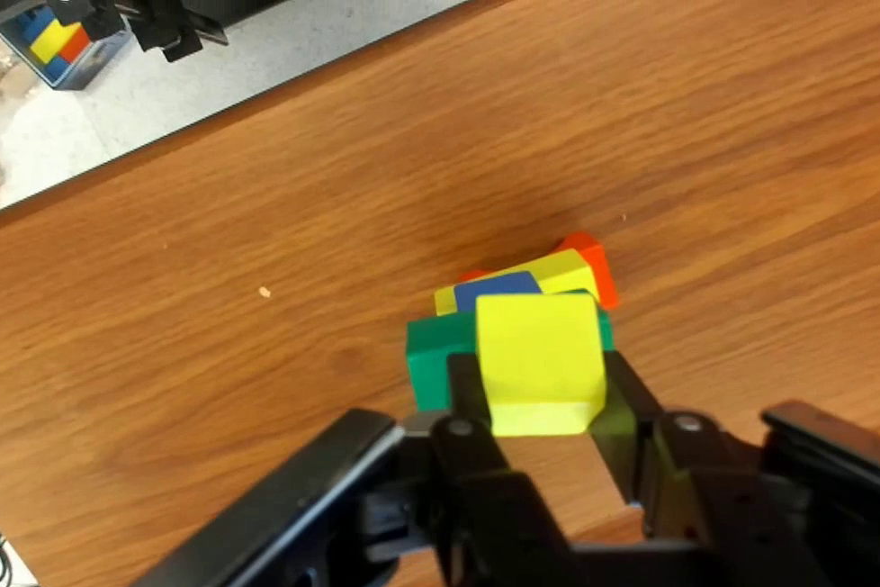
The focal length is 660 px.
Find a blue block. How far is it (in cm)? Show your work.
Location: (509, 280)
Opposite edges: (455, 300), (536, 280)
Apparent size = sqrt((536 - 455)**2 + (300 - 280)**2) = 83 px
True size ~ 3.0 cm
Distance = focal length * true size / apparent size = 660 * 3.0 / 83 = 23.9 cm
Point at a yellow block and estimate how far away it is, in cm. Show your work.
Location: (537, 329)
Opposite edges: (539, 294), (543, 435)
Apparent size = sqrt((543 - 539)**2 + (435 - 294)**2) = 141 px
True size ~ 3.5 cm
Distance = focal length * true size / apparent size = 660 * 3.5 / 141 = 16.4 cm
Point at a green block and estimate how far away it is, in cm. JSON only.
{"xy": [442, 336], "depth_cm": 20.0}
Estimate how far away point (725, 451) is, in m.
0.12
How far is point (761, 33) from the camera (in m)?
0.27
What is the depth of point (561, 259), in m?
0.26
